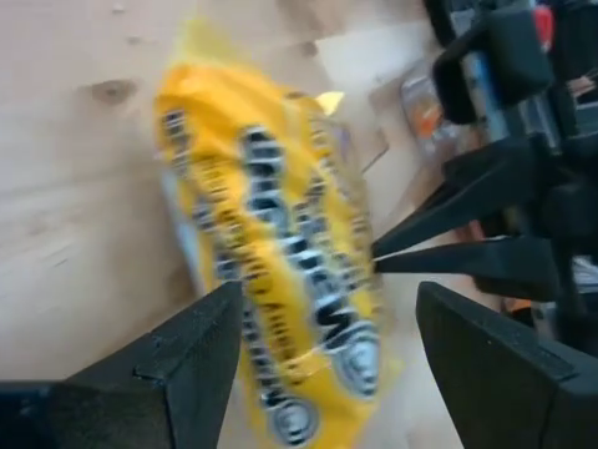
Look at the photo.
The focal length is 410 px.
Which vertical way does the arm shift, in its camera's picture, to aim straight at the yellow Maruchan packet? up
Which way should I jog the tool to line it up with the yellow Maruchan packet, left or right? left
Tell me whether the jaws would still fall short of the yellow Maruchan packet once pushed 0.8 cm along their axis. Yes.
